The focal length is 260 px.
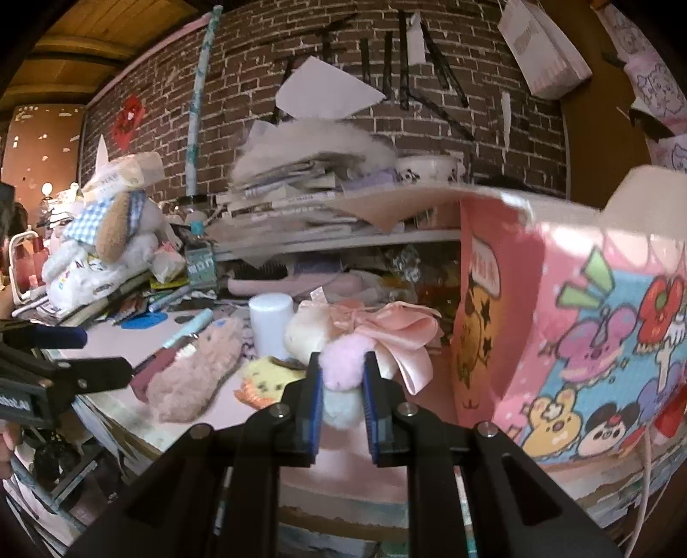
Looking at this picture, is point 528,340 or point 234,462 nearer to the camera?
point 234,462

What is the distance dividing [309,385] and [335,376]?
0.019 m

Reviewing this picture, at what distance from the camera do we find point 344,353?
115mm

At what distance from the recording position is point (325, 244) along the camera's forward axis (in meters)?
0.376

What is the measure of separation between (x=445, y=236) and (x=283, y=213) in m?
0.261

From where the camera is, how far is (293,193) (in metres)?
0.440

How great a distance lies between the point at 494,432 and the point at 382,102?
77.0 cm

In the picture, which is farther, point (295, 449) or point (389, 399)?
point (389, 399)

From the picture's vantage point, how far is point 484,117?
533 mm

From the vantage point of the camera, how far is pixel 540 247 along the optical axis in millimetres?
64

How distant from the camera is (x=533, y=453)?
86mm

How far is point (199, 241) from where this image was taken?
366 millimetres

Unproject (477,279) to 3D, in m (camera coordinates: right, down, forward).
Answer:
(0.074, -0.006, 0.132)

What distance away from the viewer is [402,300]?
333 mm

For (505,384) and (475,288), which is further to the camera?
(475,288)

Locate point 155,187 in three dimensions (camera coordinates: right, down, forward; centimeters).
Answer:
(-77.4, -42.5, 81.9)

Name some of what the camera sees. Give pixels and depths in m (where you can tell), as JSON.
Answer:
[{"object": "pompom bow plush", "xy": [344, 365], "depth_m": 0.110}, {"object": "pink box", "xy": [571, 335]}]

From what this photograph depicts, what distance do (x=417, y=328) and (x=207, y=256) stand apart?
1.145ft
